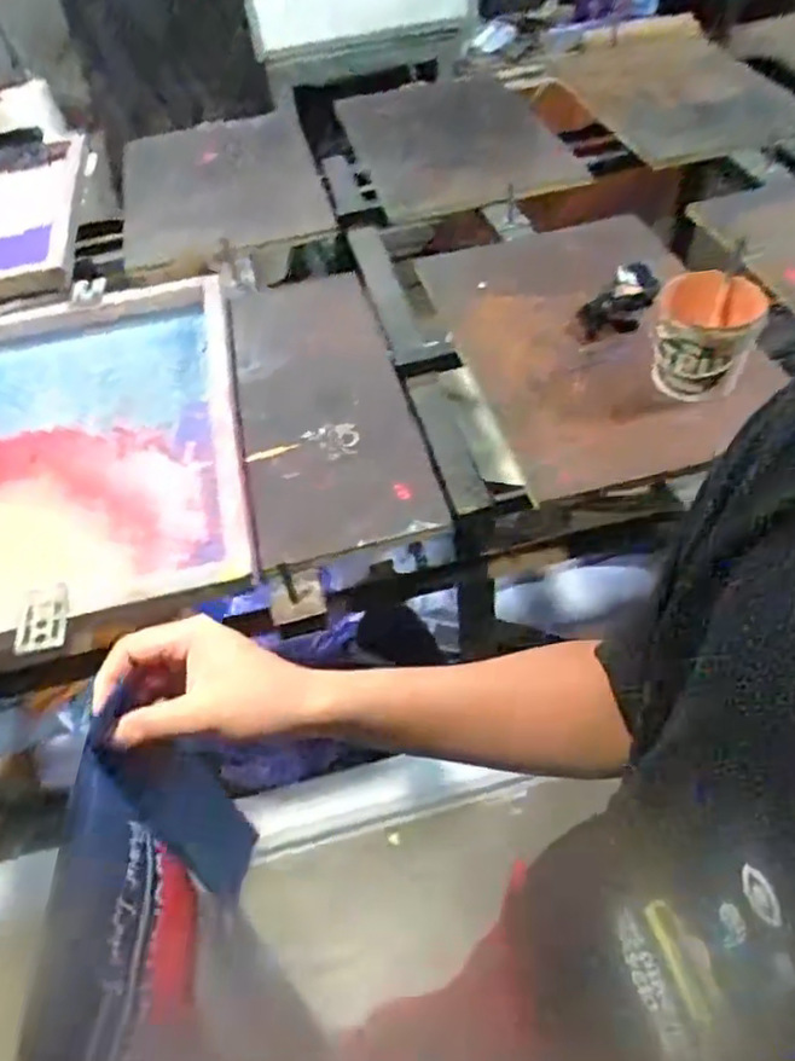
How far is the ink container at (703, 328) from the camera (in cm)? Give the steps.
Edges: (706, 270), (706, 398)
Actual size ≈ 17.2 cm
Size in the image = 398 - 270 = 128 px
Focal length ≈ 760 px
Depth = focal length · actual size / size in the image = 760 · 17.2 / 128 = 102.1 cm
